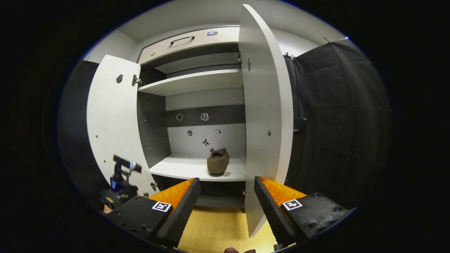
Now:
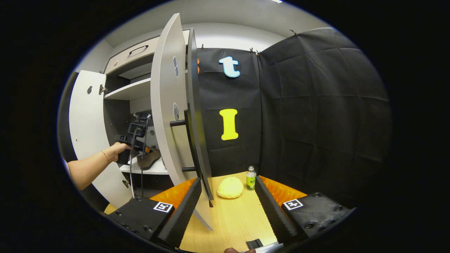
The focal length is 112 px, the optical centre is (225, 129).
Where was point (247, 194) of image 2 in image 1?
hidden
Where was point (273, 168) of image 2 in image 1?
[304, 177]
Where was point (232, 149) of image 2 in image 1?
hidden
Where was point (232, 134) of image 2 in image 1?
hidden
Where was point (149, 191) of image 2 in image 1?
hidden
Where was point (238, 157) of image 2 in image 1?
hidden
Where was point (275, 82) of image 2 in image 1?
[313, 89]
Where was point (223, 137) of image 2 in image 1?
hidden
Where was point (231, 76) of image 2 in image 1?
hidden
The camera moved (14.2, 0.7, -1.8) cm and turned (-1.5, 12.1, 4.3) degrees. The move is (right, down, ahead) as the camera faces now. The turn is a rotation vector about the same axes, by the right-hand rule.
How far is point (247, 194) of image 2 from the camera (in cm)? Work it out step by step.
Same point in image 1: hidden, so can't triangulate
Depth by eye: about 65.0 cm
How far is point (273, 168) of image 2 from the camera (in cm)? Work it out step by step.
Same point in image 1: (304, 177)
Lens distortion: too large to triangulate
Depth by eye: about 102.2 cm
